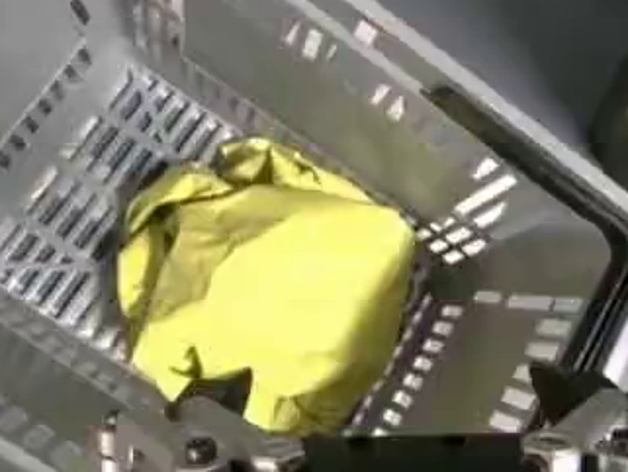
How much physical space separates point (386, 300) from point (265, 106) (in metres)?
0.174

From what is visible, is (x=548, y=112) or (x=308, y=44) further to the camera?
(x=548, y=112)

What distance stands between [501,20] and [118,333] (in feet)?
1.425

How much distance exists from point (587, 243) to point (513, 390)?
9.7cm

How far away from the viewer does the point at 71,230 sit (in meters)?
0.534

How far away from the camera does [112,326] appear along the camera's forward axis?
0.522 metres

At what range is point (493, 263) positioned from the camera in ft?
1.510

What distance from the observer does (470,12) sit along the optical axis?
0.585 meters

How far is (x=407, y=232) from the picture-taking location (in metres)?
0.487

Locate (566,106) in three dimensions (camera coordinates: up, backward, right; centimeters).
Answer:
(12.0, -58.1, 23.5)

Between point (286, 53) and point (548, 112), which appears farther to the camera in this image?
point (548, 112)

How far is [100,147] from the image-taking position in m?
0.545

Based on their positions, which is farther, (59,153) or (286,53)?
(59,153)

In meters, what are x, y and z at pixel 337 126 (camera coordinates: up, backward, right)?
(0.078, -0.458, 0.018)

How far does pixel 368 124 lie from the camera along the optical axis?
430 mm

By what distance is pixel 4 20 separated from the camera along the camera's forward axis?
0.420 m

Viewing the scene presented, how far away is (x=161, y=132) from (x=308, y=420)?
264 mm

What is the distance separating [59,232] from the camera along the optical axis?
532 millimetres

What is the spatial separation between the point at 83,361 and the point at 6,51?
0.731 ft

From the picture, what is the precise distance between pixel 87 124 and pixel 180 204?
0.435ft

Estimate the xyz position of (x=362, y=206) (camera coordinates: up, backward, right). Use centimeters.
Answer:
(2.2, -47.6, 3.7)
